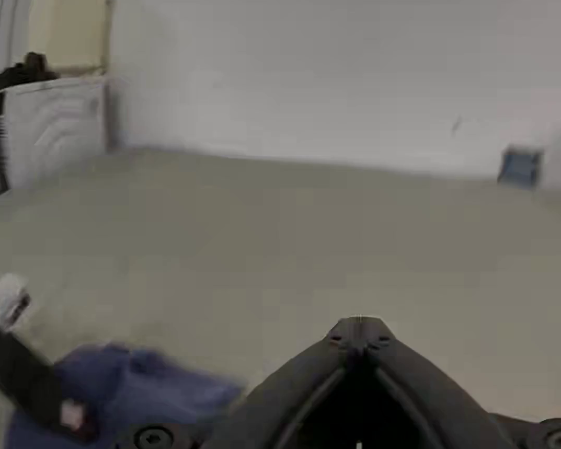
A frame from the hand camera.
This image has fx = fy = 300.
sensor-to-point (229, 21) distance ... 54.4 cm
3D dist point (181, 14) to point (191, 13) ... 3.0 cm
point (458, 111) z distance from camera ... 47.9 cm
3D dist point (454, 46) to point (229, 21) ... 47.3 cm
point (181, 14) depth (from camera) ... 56.9 cm
nearest pick (point (454, 46), point (177, 97)) ... Point (454, 46)
depth at point (405, 56) ... 46.7 cm
